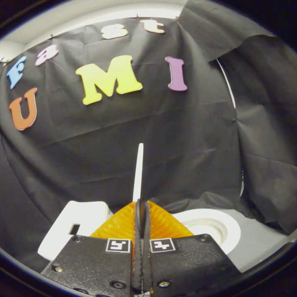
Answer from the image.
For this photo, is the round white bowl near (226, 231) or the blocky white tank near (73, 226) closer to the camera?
the blocky white tank

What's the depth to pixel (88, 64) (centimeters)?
about 65.1 cm

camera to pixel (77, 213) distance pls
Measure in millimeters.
about 379 mm

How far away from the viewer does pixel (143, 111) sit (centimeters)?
about 84.1 cm

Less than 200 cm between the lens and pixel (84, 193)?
yes

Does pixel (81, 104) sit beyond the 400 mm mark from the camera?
yes

